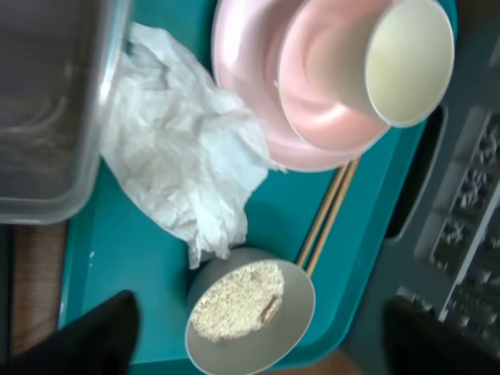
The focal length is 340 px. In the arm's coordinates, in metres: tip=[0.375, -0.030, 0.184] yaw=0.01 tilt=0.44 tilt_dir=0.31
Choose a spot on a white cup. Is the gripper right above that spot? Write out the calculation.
White cup: at (380, 58)
Where the gripper would land: (164, 167)
Offset right in the image ≈ 0.122 m
Offset up in the image ≈ 0.072 m
Image right, in the arm's axes = (cos(yaw), sin(yaw)) = (cos(0.01), sin(0.01)) = (1.000, 0.010)
Image up, in the arm's axes = (-sin(yaw), cos(yaw)) = (-0.010, 1.000)
Move = offset right × image right + offset up × image up = 0.122 × (1.000, 0.010) + 0.072 × (-0.010, 1.000) = (0.121, 0.073) m
Goal = tip + move = (0.375, -0.030) + (0.121, 0.073) = (0.496, 0.043) m
Length of the move = √(0.121² + 0.073²) = 0.141 m
Lined up (within 0.02 m)? 0.141 ≥ 0.02, so no
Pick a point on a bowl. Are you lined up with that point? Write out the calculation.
Bowl: at (242, 355)
Where the gripper would land: (164, 167)
Offset right in the image ≈ 0.055 m
Offset up in the image ≈ -0.189 m
Image right, in the arm's axes = (cos(yaw), sin(yaw)) = (cos(0.01), sin(0.01)) = (1.000, 0.010)
Image up, in the arm's axes = (-sin(yaw), cos(yaw)) = (-0.010, 1.000)
Move = offset right × image right + offset up × image up = 0.055 × (1.000, 0.010) + (-0.189) × (-0.010, 1.000) = (0.057, -0.188) m
Goal = tip + move = (0.375, -0.030) + (0.057, -0.188) = (0.432, -0.218) m
Length of the move = √(0.057² + (-0.188)²) = 0.196 m
Lined up (within 0.02 m)? 0.196 ≥ 0.02, so no
